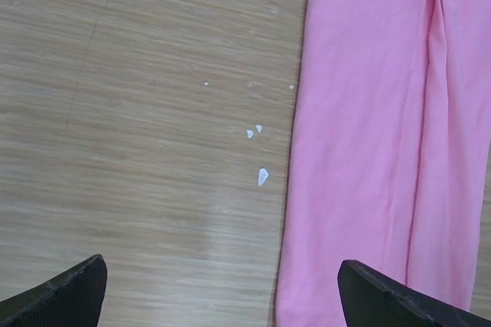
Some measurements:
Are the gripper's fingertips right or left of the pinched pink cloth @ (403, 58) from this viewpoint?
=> left
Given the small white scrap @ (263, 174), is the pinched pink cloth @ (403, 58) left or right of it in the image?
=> right
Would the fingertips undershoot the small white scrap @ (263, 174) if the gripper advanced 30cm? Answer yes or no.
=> no
